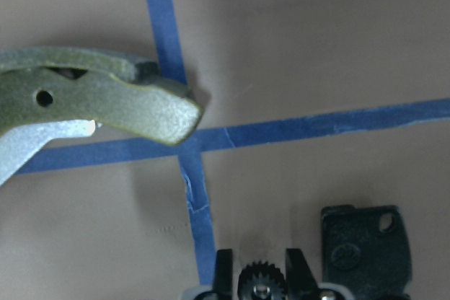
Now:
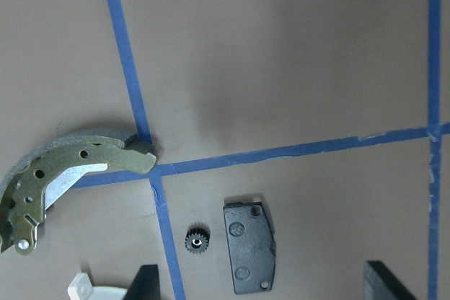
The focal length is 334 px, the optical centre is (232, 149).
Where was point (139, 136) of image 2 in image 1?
[161, 68]
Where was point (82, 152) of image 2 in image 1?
[41, 94]
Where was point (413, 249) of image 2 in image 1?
out of view
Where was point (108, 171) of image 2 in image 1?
[97, 138]
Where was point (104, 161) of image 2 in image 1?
[88, 116]
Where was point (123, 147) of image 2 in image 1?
[133, 79]
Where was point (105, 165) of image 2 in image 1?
[91, 124]
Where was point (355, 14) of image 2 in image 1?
out of view
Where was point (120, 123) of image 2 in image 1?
[122, 40]
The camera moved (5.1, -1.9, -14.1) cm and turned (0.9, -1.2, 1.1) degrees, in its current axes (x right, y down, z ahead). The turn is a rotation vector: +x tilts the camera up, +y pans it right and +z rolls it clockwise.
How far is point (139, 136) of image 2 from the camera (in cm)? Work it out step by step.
Same point in image 1: (161, 68)
Lens distortion: small
Without the rotation = (161, 68) rotated by (-0.9, 1.2, -1.1) degrees = (167, 75)
Disparity in y = 75 − 136 = -61 px
Pixels from centre = 75 − 149 = -74 px
Depth = (focal length × move down − pixels from centre × move ahead) ÷ disparity = (334 × (-1.9) − (-74) × (-14.1)) ÷ (-61) = (-634.6 − 1043.4) ÷ (-61) = -1678 ÷ (-61) = 27.5 cm
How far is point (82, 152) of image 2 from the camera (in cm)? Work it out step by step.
Same point in image 1: (41, 94)
Lens distortion: small
Without the rotation = (41, 94) rotated by (-0.9, 1.2, -1.1) degrees = (50, 104)
Disparity in y = 104 − 152 = -48 px
Pixels from centre = 104 − 149 = -45 px
Depth = (focal length × move down − pixels from centre × move ahead) ÷ disparity = (334 × (-1.9) − (-45) × (-14.1)) ÷ (-48) = (-634.6 − 634.5) ÷ (-48) = -1269.1 ÷ (-48) = 26.4 cm
